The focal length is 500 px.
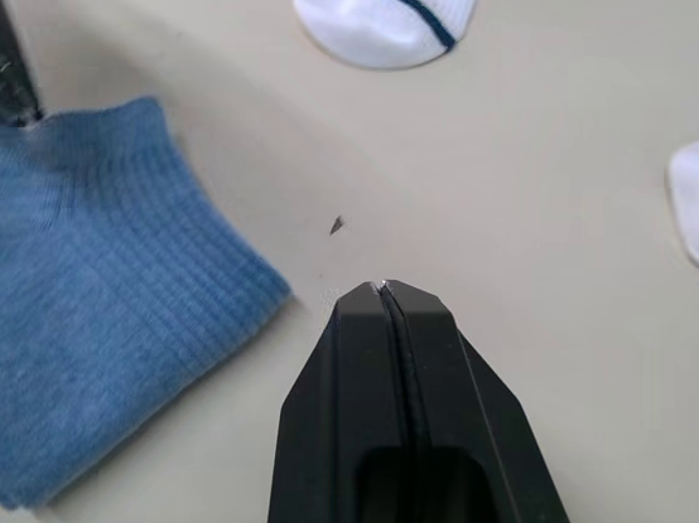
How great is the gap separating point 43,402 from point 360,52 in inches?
6.43

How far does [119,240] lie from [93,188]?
0.022m

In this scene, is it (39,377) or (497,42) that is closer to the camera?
(39,377)

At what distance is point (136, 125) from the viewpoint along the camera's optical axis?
6.40 inches

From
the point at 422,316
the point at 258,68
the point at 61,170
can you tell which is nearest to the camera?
the point at 422,316

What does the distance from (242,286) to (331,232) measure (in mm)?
33

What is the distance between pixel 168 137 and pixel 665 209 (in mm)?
164

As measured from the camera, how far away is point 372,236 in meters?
0.152

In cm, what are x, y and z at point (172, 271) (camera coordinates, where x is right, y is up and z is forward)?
(-4.9, -0.3, 13.6)

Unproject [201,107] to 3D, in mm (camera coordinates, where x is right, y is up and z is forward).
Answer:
(-55, 57, 180)

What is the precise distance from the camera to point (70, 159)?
15.4 cm

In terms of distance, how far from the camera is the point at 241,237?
0.492ft

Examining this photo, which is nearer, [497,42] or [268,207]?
[268,207]

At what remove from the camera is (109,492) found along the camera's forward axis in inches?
4.45

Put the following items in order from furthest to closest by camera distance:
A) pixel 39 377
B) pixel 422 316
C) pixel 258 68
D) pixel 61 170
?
pixel 258 68 > pixel 61 170 > pixel 39 377 > pixel 422 316

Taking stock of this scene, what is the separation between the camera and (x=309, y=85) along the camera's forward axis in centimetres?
18.8

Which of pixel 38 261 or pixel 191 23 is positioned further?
pixel 191 23

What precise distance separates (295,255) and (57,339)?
6.7cm

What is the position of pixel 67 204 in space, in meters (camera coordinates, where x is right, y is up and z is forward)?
(-0.086, 0.017, 0.147)

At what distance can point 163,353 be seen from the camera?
0.124 meters

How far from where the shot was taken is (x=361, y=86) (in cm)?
18.8

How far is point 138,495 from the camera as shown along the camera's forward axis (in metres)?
0.113

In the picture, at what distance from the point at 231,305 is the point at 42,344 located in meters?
0.049
